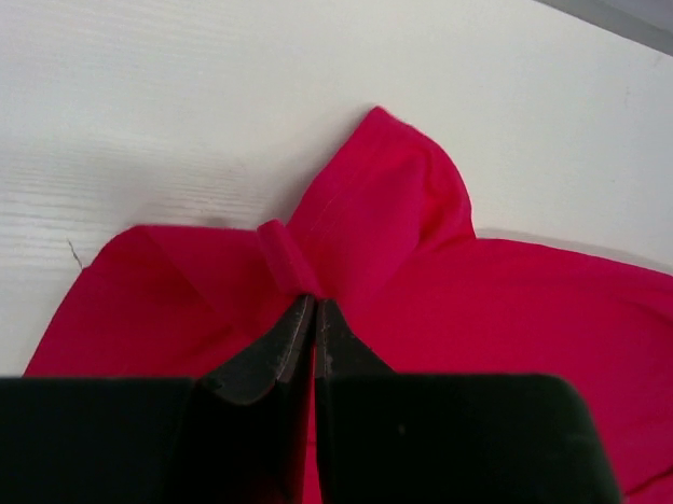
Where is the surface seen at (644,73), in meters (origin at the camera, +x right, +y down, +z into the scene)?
(0.251, -0.145, 0.344)

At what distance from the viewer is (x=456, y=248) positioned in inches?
10.32

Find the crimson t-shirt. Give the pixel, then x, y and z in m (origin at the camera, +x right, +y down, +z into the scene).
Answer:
[509, 317], at (0.119, 0.045, 0.290)

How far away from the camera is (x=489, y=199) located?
282 mm

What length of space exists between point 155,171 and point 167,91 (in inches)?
1.52

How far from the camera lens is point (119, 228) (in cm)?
19.3

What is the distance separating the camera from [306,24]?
0.735 ft

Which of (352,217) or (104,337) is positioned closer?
(104,337)

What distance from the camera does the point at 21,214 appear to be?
177 mm

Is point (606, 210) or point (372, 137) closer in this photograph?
point (372, 137)

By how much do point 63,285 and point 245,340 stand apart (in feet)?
0.278

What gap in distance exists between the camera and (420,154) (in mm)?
241

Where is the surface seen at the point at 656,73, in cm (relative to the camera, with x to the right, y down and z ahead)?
(26.5, -14.8, 35.0)

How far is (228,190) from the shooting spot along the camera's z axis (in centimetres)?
21.2

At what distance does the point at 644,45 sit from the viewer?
341mm

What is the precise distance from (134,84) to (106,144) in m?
0.031

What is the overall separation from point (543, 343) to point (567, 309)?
3.3 centimetres

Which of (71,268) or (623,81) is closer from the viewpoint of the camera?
(71,268)
